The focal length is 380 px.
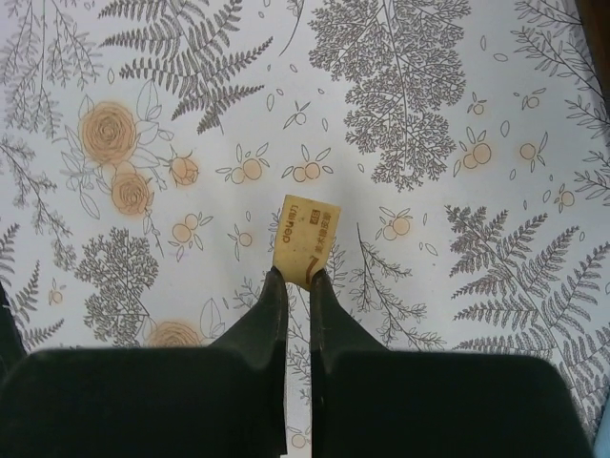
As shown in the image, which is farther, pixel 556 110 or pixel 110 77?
pixel 110 77

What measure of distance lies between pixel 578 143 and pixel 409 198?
0.094 metres

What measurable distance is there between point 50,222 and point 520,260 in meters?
0.297

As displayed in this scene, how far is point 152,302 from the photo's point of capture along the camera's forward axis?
24.3 cm

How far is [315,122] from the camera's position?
0.220 m

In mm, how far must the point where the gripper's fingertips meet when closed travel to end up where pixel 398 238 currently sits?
90

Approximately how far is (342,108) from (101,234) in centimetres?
17.4

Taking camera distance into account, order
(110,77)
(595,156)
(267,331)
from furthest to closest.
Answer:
(110,77) > (595,156) > (267,331)

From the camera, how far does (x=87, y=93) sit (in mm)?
238

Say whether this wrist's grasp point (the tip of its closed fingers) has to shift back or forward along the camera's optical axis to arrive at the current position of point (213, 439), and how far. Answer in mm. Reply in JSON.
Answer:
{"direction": "back", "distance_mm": 116}

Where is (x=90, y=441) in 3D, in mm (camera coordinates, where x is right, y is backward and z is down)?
(-17, -29, 16)

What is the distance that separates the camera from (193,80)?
0.748 feet

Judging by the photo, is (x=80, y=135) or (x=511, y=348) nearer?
(x=511, y=348)

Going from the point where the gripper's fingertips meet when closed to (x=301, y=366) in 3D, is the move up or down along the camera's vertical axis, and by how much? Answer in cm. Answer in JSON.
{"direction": "down", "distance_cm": 6.4}

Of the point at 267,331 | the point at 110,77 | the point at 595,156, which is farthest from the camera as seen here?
the point at 110,77

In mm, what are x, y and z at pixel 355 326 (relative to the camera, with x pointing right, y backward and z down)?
(12, -90, 22)

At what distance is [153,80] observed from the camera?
0.760 ft

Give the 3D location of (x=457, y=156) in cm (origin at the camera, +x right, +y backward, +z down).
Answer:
(8.6, -21.0, -4.3)

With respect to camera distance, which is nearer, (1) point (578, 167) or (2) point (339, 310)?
(2) point (339, 310)

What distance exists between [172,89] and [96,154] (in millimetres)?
66

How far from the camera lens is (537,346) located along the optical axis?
0.211m

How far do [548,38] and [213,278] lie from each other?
0.234 metres

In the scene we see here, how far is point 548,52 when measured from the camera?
0.199 metres

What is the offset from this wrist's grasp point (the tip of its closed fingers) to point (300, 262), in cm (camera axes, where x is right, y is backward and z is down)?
(0.0, 0.7, -0.8)

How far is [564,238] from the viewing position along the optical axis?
0.205 metres

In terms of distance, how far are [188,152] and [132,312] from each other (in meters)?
0.111

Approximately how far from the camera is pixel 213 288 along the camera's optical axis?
23.6 cm
